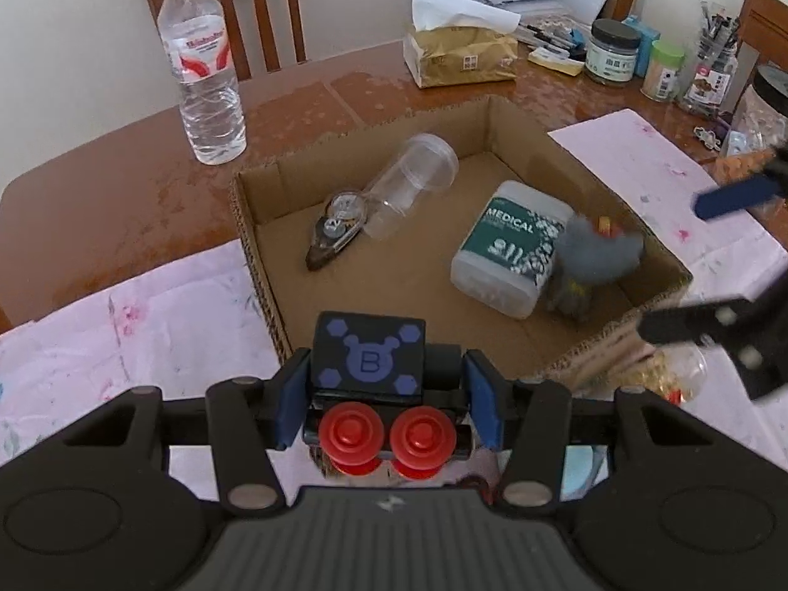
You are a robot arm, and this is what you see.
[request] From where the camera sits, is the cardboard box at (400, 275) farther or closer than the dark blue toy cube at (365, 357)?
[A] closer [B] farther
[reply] B
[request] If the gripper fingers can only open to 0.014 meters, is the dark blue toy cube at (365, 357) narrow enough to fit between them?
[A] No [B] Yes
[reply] A
